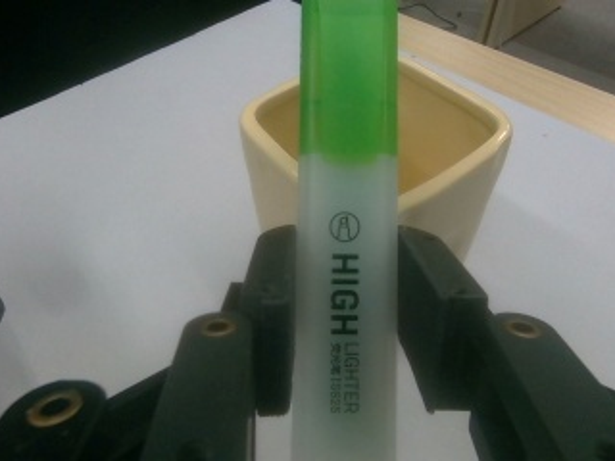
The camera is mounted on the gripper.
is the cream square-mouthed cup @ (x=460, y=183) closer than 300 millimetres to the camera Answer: yes
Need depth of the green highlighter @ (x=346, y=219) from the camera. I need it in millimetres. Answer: Its depth is about 83 millimetres.
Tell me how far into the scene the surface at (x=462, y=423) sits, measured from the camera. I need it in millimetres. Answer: About 195 millimetres.
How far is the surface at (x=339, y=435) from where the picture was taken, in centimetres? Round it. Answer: 8 centimetres from the camera.
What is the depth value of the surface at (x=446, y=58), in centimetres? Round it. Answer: 42 centimetres or so.
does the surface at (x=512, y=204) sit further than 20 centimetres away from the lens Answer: yes
